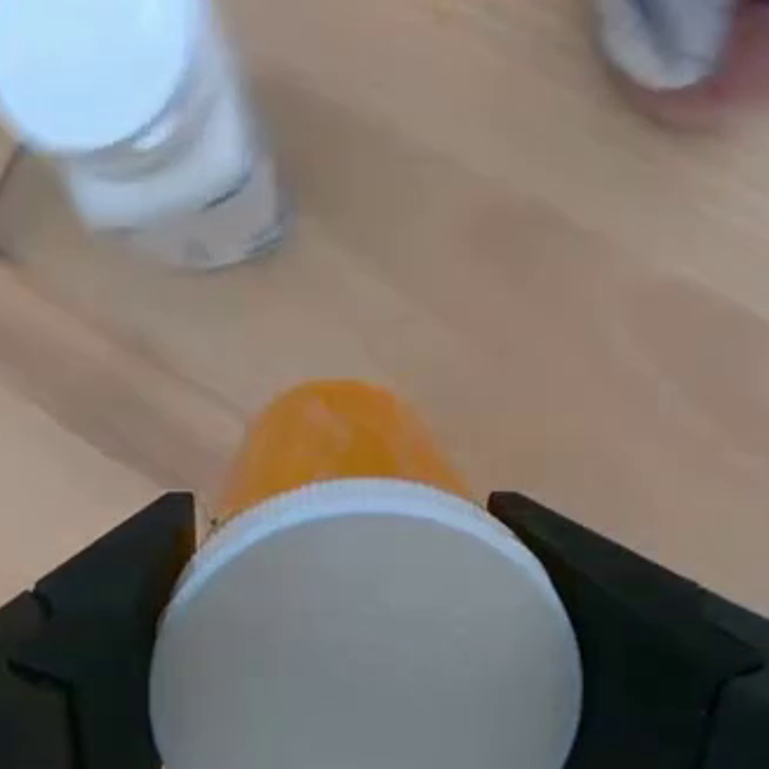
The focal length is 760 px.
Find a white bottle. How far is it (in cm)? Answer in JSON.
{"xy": [111, 83], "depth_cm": 12.8}
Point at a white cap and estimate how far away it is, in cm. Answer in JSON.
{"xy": [90, 24], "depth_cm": 13.0}
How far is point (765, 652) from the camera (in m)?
0.061
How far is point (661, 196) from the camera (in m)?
0.189
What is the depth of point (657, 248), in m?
0.189
